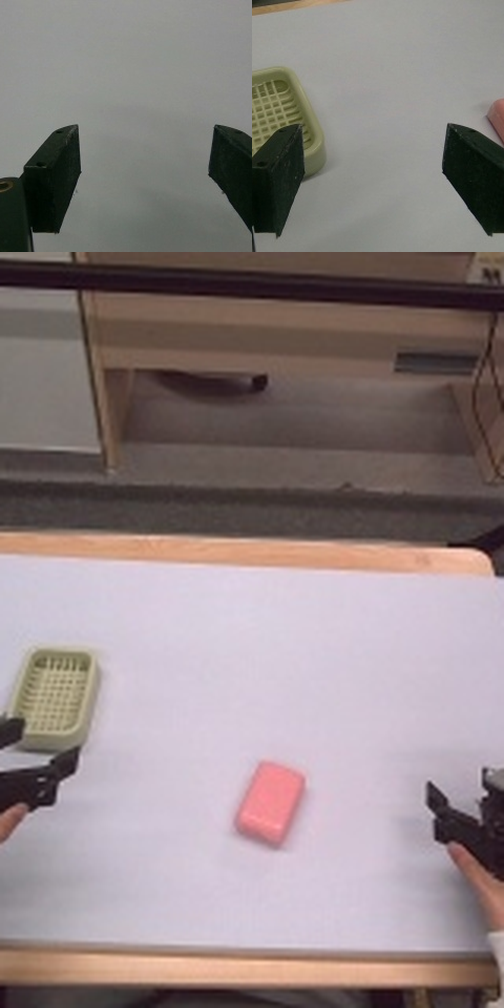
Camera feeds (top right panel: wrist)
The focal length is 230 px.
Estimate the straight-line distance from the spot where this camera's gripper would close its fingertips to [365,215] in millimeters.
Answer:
103

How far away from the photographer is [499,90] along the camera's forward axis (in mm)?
324

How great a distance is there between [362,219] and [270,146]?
0.442ft

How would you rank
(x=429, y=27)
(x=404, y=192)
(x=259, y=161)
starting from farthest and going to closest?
(x=429, y=27) → (x=404, y=192) → (x=259, y=161)

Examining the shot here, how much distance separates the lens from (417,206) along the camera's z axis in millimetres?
205

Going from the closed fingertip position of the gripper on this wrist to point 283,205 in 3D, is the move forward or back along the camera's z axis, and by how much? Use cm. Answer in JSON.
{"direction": "back", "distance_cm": 4.1}

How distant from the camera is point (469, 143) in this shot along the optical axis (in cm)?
8.9

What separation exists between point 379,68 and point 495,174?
256 millimetres

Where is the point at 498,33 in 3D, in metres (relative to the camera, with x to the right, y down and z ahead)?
(0.206, -0.161, 0.422)

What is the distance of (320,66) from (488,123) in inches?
8.59

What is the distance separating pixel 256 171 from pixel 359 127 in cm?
18.4

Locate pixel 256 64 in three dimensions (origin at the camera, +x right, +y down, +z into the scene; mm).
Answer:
(-158, -80, 279)

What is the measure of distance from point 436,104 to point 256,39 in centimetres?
26.6

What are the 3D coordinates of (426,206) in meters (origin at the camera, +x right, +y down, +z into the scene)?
(0.042, 0.071, 0.207)

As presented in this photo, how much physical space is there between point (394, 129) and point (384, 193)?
7.4 centimetres

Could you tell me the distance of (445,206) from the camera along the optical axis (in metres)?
0.210

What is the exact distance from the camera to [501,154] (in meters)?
0.080

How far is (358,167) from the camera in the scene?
21.7 centimetres

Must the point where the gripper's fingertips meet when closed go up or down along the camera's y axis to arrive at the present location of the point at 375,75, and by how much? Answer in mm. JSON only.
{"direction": "up", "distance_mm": 75}

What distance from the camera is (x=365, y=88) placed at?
0.284 metres

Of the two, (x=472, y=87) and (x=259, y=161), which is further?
(x=472, y=87)

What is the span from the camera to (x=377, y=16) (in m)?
0.399

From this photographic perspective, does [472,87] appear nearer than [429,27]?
Yes

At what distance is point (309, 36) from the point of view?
13.11 inches

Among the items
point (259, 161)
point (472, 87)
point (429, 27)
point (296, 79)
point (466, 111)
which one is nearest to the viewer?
point (259, 161)

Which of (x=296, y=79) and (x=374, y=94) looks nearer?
(x=296, y=79)

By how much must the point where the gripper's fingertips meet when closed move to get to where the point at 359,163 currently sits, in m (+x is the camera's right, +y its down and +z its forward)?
(-0.014, 0.028, 0.106)
